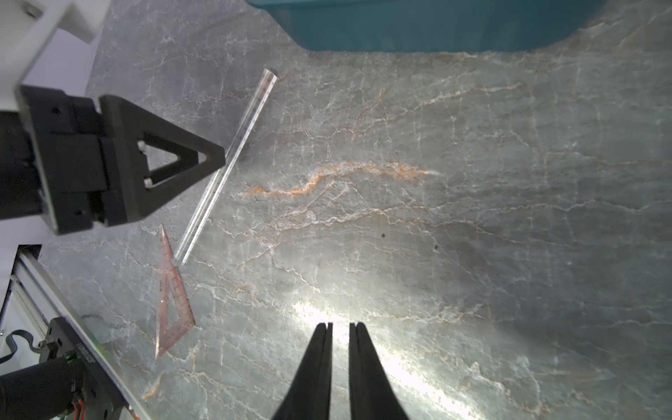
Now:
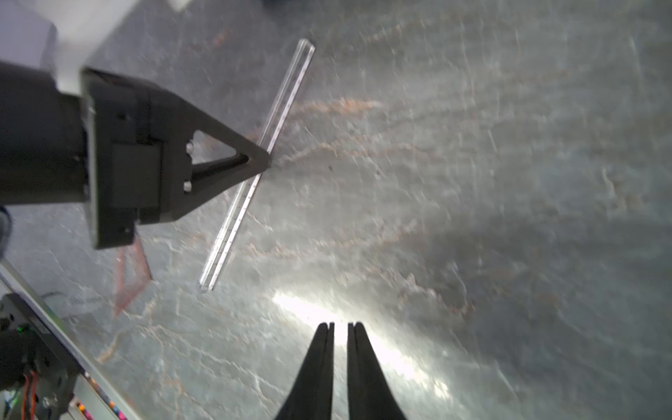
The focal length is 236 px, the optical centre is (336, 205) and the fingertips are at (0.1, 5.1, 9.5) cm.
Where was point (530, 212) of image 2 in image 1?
[616, 313]
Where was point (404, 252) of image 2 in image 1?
[467, 338]
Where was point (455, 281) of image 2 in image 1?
[527, 378]
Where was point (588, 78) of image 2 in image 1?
out of view
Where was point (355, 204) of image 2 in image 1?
[410, 278]
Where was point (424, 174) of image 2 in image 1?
[489, 256]
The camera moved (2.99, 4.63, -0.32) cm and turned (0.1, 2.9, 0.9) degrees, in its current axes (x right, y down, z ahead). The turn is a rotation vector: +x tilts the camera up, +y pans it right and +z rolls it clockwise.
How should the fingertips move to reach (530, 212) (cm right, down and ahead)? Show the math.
Same point in image 1: (616, 313)
Lens distortion: small
With the camera's turn undone = (616, 313) rotated by (-0.1, -2.9, -0.9) degrees = (591, 303)
Parallax in y = 303 - 212 = 91 px
Pixels from centre = 303 - 205 = 98 px
Depth = (focal length * move down - pixels from centre * move ahead) / parallax = (236 * 4.63 - 98 * (-0.32)) / 91 = (1092.68 - (-31.36)) / 91 = 1124.04 / 91 = 12.4 cm
Right of the camera = (x - centre x) * depth / focal length = (530 - 336) * 12.4 / 236 = 10.2 cm
Down from the camera = (y - centre y) * depth / focal length = (212 - 205) * 12.4 / 236 = 0.4 cm
Offset = (right, down, depth) - fingertips = (10.2, 0.4, 12.4) - (0.1, 5.1, 9.5) = (10.1, -4.7, 2.9) cm
Would closing now pinch that exact spot? no
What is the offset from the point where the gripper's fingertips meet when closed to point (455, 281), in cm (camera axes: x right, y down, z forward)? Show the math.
Same point in image 1: (527, 378)
Lens distortion: small
With the camera's turn undone = (527, 378) rotated by (-0.1, -2.9, -0.9) degrees = (511, 369)
Parallax in y = 369 - 281 = 88 px
Pixels from centre = 369 - 205 = 164 px
Depth = (focal length * move down - pixels from centre * move ahead) / parallax = (236 * 4.63 - 164 * (-0.32)) / 88 = (1092.68 - (-52.48)) / 88 = 1145.16 / 88 = 13.0 cm
Right of the camera ≈ 6.6 cm
Down from the camera ≈ 3.9 cm
Offset = (right, down, depth) - fingertips = (6.6, 3.9, 13.0) - (0.1, 5.1, 9.5) = (6.5, -1.2, 3.5) cm
Would closing now pinch that exact spot? no
